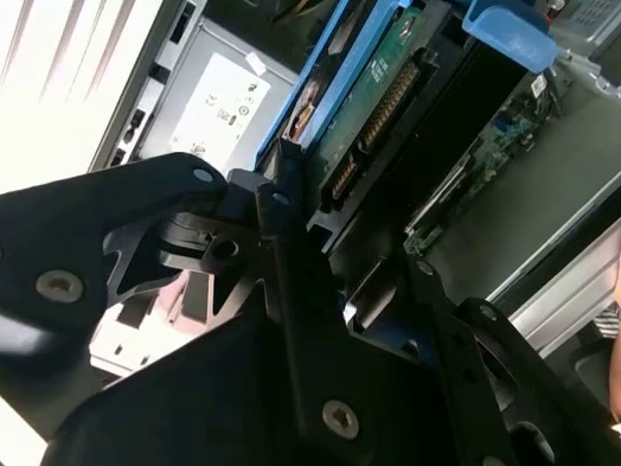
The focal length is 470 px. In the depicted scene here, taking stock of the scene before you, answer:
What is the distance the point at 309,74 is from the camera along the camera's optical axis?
0.651 ft

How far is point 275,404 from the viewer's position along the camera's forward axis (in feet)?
0.23

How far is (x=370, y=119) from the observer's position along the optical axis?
123 millimetres

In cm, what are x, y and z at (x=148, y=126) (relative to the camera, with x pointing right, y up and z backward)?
(-11.4, 7.5, -32.4)

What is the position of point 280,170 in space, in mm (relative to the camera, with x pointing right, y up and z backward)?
(-9, 19, -140)

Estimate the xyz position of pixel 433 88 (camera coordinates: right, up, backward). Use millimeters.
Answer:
(29, 35, -113)

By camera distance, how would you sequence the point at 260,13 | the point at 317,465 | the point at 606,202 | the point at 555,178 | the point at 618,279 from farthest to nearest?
the point at 618,279, the point at 555,178, the point at 260,13, the point at 606,202, the point at 317,465

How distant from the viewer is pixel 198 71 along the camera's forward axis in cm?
30.8

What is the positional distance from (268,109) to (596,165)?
289 millimetres

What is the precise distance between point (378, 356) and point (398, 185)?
5.3cm

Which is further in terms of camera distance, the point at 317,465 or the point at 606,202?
the point at 606,202

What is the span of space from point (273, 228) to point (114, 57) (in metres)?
0.43

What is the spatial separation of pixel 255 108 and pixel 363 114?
21.0 cm

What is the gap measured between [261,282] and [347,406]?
0.105 feet

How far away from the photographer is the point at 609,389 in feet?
2.58

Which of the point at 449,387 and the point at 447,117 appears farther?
the point at 447,117

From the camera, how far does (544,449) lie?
9.3 centimetres

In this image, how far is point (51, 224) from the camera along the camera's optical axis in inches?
3.02

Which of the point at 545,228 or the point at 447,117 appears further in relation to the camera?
the point at 545,228

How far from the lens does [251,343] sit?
0.255 ft

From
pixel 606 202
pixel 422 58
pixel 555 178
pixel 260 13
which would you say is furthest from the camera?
pixel 555 178

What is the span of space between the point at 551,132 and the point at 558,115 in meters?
0.03

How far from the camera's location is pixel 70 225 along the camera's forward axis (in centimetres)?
7.9
